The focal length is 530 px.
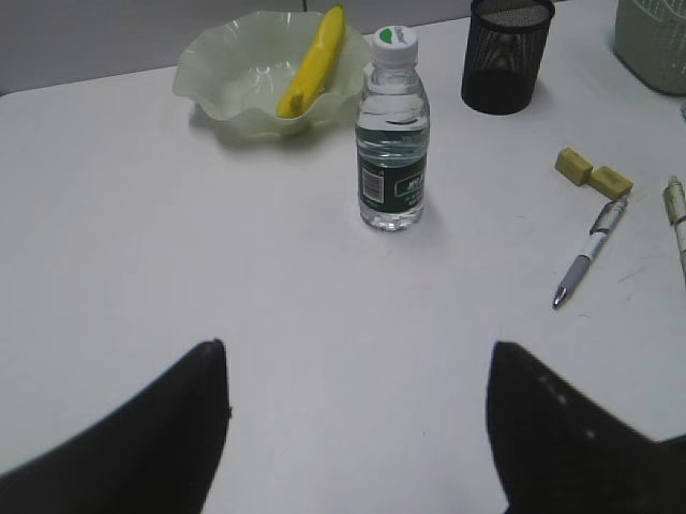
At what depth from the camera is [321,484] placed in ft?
1.080

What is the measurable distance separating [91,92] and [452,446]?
1.857 ft

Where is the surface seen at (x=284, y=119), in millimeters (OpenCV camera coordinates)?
(-57, -116, 514)

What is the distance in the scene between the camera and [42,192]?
52.2 centimetres

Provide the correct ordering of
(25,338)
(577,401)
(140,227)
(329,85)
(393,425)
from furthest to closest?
(329,85)
(140,227)
(25,338)
(393,425)
(577,401)

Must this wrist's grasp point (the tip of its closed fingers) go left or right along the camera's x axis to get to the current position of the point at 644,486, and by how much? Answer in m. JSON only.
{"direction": "right", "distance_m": 0.035}

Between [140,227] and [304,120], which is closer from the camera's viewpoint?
[140,227]

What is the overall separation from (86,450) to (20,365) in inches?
15.10

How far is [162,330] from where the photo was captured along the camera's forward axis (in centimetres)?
40.9

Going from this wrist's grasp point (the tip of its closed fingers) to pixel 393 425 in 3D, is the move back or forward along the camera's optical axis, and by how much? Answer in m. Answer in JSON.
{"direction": "forward", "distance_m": 0.231}

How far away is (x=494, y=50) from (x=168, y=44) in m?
0.388

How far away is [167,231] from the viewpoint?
479mm

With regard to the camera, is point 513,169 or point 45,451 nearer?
point 45,451

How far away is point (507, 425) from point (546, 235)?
1.242 feet

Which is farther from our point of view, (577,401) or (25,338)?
(25,338)

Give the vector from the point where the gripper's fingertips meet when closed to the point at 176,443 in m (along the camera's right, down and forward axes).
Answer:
(-0.031, 0.000, -0.029)

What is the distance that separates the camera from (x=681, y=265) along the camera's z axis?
1.399 feet

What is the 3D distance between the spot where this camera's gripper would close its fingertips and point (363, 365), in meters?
0.267

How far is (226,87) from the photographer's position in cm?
61.6

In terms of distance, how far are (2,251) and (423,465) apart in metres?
0.402

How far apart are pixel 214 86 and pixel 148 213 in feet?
0.618

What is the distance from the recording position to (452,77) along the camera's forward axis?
0.622m

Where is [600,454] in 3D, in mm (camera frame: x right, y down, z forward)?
(36, 30, 75)

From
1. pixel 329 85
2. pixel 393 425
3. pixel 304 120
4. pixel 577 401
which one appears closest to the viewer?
pixel 577 401

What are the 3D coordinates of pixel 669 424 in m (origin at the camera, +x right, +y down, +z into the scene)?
(0.211, 0.121, 0.344)

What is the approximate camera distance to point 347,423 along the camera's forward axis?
0.353 meters

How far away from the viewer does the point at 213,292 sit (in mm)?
430
